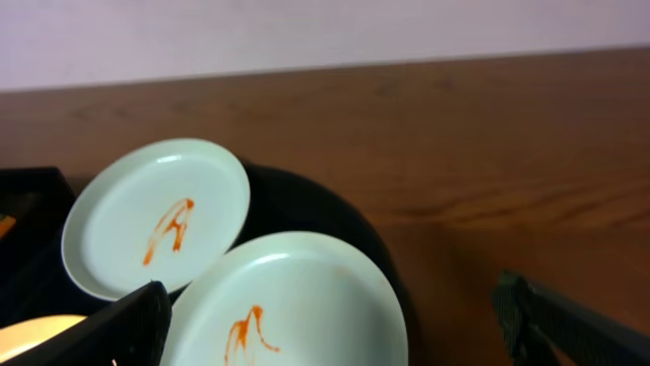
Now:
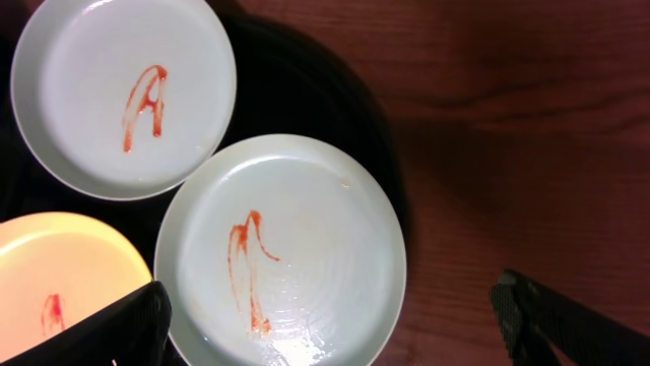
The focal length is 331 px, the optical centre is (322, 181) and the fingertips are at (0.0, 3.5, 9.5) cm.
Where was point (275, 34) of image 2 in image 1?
[281, 174]
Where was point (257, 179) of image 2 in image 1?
[261, 278]
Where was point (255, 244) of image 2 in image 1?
[255, 337]
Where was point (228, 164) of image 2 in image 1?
[234, 265]
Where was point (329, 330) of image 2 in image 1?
out of view
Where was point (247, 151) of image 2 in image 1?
[254, 252]
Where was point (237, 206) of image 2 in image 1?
[239, 304]
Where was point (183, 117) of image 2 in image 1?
[201, 234]
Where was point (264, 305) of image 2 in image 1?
out of view
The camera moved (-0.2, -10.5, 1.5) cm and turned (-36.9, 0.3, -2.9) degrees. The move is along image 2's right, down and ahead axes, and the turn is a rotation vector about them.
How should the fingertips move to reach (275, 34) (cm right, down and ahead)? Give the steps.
Match in image 1: (281, 174)
Lens distortion: small
With the camera's turn undone = (281, 174) rotated by (36.9, -0.3, 2.9) degrees = (275, -82)
Parallax in y = -82 - 34 = -116 px
Pixels from centre = -82 - 181 = -263 px
Depth = (focal length * move down - pixels from centre * move ahead) / parallax = (331 * (-10.5) - (-263) * 1.5) / (-116) = (-3475.5 - (-394.5)) / (-116) = -3081 / (-116) = 26.6 cm
Right of the camera = (x - centre x) * depth / focal length = (275 - 322) * 26.6 / 331 = -3.8 cm
Down from the camera = (y - centre y) * depth / focal length = (34 - 181) * 26.6 / 331 = -11.8 cm
Offset = (right, down, depth) - fingertips = (-3.8, -11.8, 26.6) - (0.0, 3.5, 9.5) = (-3.8, -15.3, 17.1) cm
Is that point where the fingertips would close? no
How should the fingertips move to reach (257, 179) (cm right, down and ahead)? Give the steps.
Match in image 1: (261, 278)
Lens distortion: small
With the camera's turn undone = (261, 278) rotated by (36.9, -0.3, 2.9) degrees = (258, 53)
Parallax in y = 53 - 179 = -126 px
Pixels from centre = 53 - 181 = -128 px
Depth = (focal length * move down - pixels from centre * move ahead) / parallax = (331 * (-10.5) - (-128) * 1.5) / (-126) = (-3475.5 - (-192)) / (-126) = -3283.5 / (-126) = 26.1 cm
Right of the camera = (x - centre x) * depth / focal length = (257 - 322) * 26.1 / 331 = -5.1 cm
Down from the camera = (y - centre y) * depth / focal length = (179 - 181) * 26.1 / 331 = -0.2 cm
Offset = (right, down, depth) - fingertips = (-5.1, -0.2, 26.1) - (0.0, 3.5, 9.5) = (-5.1, -3.7, 16.6) cm
Is that point where the fingertips would close? no
